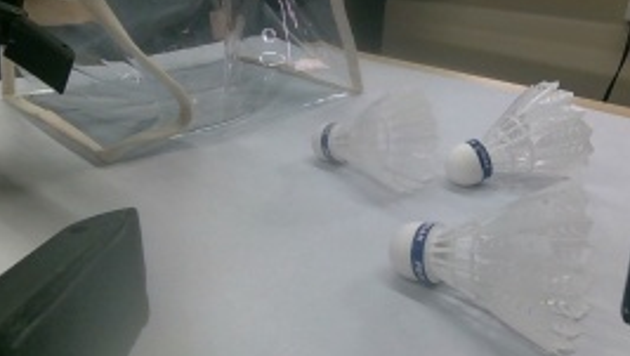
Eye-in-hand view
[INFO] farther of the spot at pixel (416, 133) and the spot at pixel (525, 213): The spot at pixel (416, 133)
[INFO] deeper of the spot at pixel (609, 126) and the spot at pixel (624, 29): The spot at pixel (624, 29)
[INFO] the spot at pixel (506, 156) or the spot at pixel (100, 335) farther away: The spot at pixel (506, 156)
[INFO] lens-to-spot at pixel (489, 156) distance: 30 cm
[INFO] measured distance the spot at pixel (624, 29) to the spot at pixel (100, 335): 157 cm
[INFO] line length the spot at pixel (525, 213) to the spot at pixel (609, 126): 28 cm
